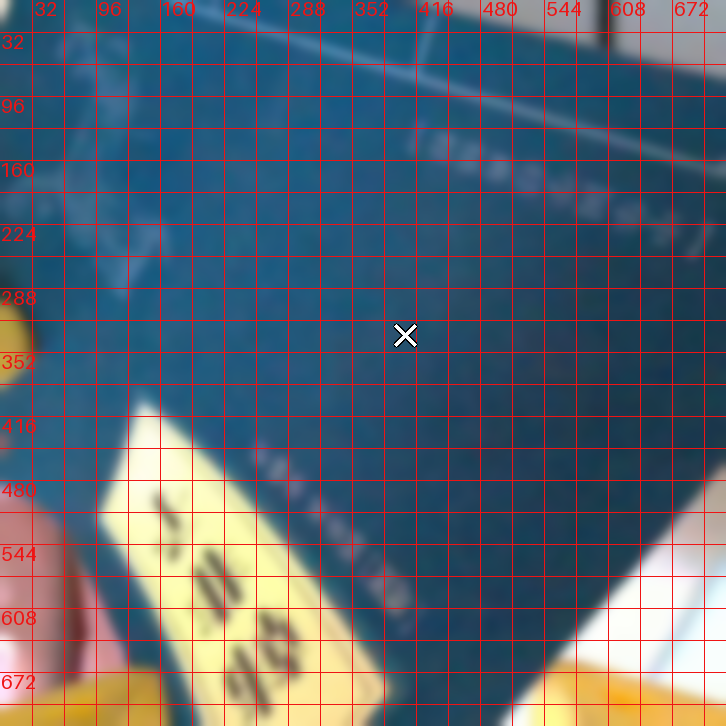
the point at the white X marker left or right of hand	right
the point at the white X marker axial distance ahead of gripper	2 inches
